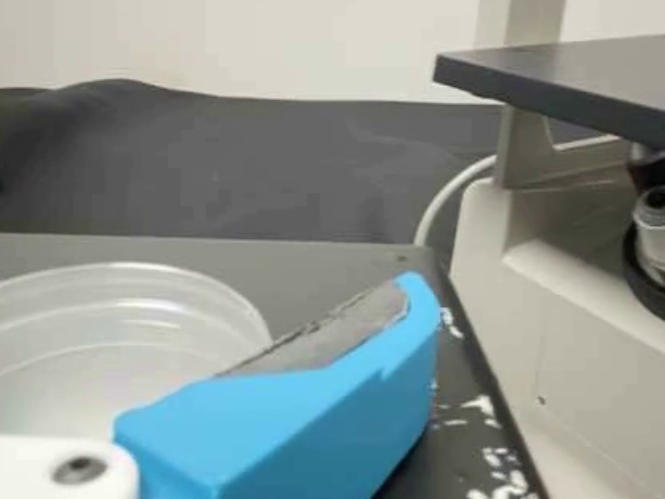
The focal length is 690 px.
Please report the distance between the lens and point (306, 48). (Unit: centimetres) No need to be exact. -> Somewhere near 121 centimetres.
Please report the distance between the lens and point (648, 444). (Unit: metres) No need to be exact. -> Maybe 0.28 metres.
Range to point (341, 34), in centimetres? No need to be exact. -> I'd say 119 centimetres.
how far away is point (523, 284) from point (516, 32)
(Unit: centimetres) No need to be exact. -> I get 13 centimetres.
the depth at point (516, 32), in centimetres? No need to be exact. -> Maybe 35 centimetres.
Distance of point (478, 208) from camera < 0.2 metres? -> No
